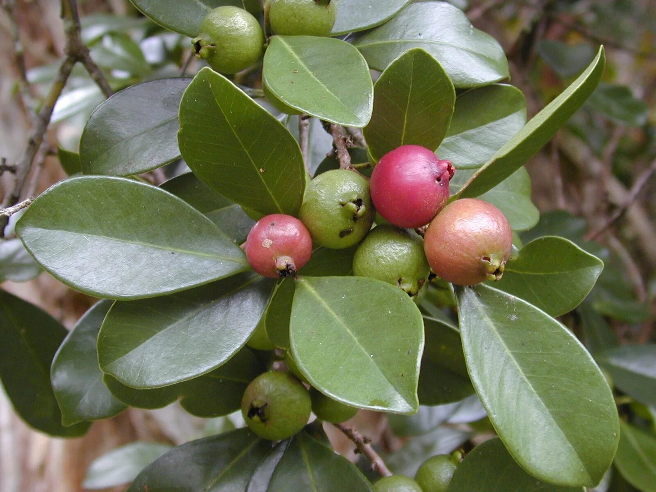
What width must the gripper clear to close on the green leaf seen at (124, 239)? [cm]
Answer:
3.2
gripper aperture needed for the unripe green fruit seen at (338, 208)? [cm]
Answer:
2.2
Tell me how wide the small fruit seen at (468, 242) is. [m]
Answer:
0.023
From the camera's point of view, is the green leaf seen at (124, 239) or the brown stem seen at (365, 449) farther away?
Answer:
brown stem
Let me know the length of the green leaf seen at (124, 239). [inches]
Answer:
2.4
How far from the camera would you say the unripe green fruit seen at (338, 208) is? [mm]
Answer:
217
